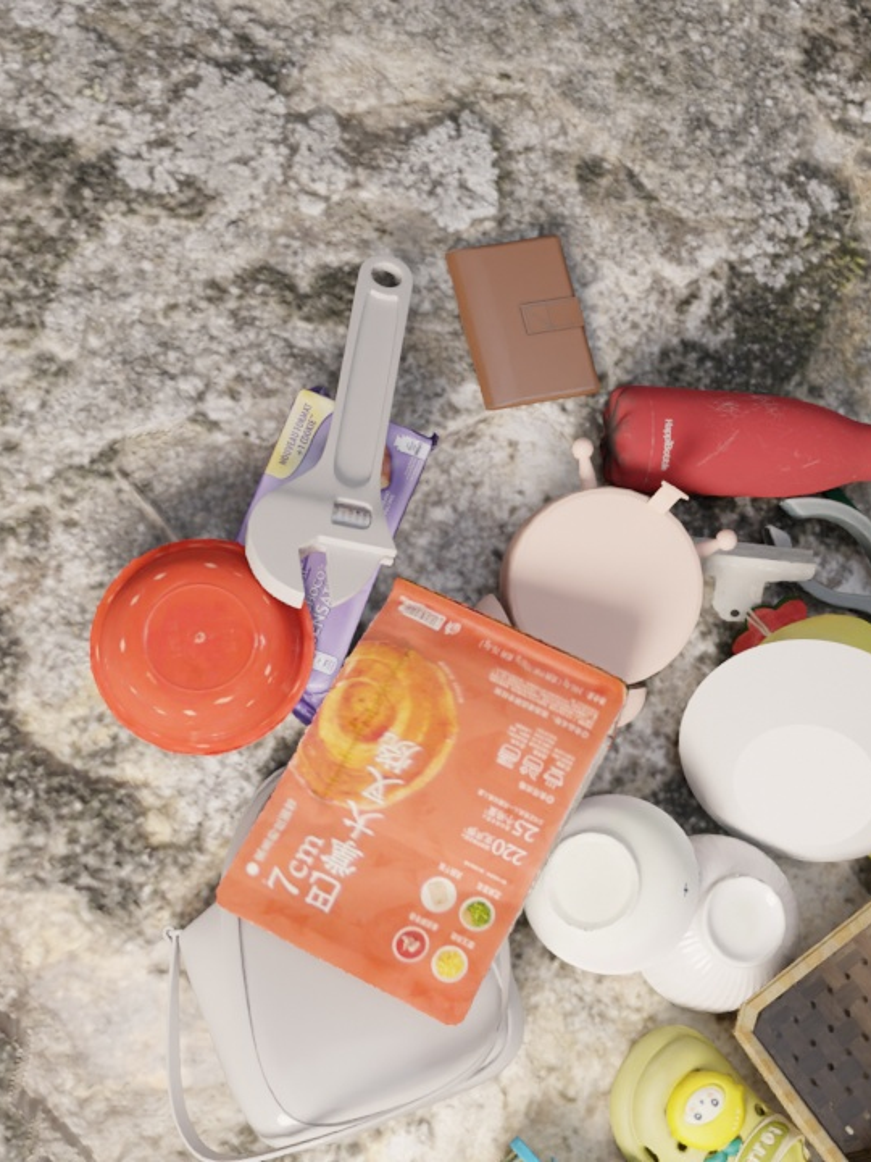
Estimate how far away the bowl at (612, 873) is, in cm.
92.3
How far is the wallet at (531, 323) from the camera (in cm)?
104.9
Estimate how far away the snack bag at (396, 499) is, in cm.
93.9
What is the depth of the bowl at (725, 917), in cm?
97.0
